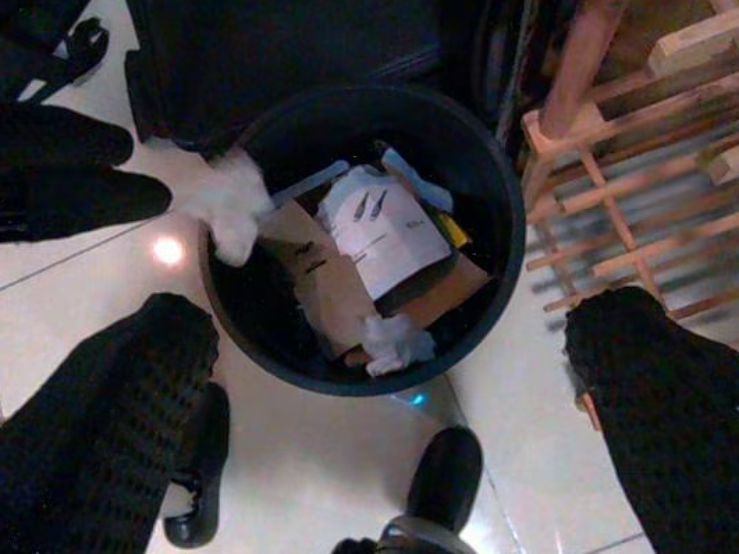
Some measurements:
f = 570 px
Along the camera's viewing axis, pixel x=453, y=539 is 334 millimeters out.
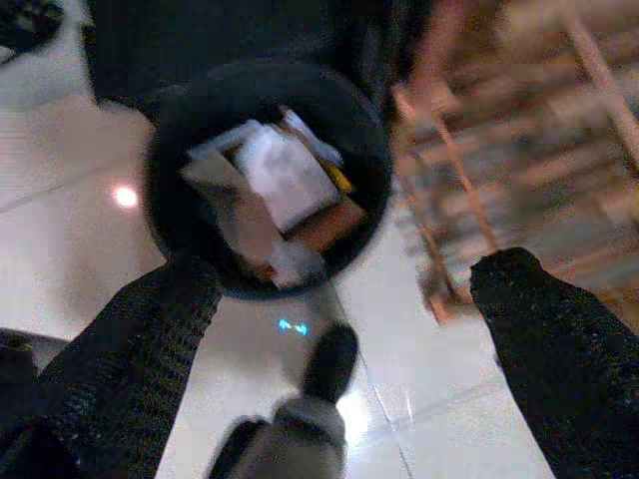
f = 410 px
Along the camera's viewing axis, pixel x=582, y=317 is 68 millimeters out.
